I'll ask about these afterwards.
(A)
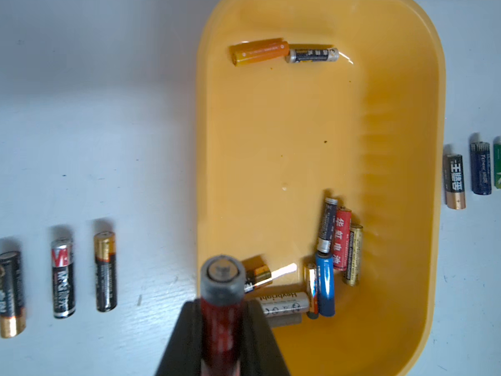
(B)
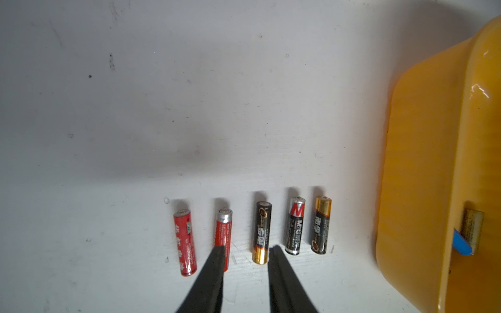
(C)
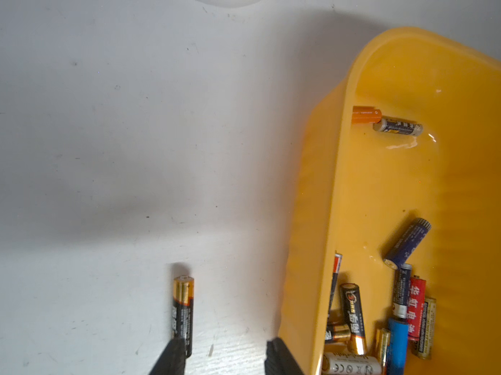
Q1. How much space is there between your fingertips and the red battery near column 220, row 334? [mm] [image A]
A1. 15 millimetres

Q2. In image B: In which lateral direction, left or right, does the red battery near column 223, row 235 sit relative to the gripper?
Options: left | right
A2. left

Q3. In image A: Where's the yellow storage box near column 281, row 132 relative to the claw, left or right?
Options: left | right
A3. right

